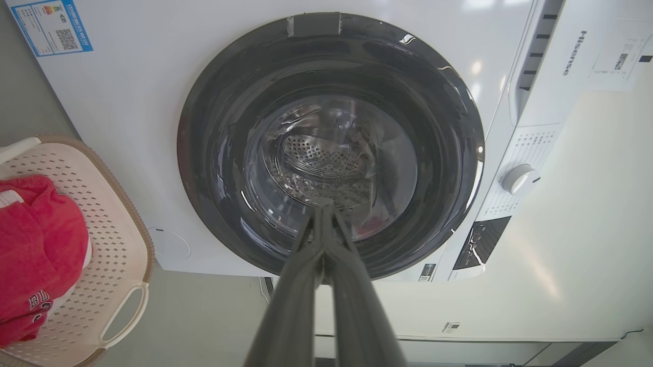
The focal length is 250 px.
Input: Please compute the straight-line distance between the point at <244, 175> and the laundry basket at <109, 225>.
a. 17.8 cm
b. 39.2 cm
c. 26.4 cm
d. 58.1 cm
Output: c.
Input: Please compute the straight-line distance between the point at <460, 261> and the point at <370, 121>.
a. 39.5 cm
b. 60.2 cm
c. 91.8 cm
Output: a.
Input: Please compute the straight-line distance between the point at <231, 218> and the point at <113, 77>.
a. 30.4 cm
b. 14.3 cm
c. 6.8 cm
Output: a.
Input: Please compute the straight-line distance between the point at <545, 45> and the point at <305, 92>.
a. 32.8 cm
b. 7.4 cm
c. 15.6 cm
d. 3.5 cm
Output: a.
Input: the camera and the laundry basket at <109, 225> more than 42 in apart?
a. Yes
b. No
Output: b.
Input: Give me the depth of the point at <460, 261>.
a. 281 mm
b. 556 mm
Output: b.
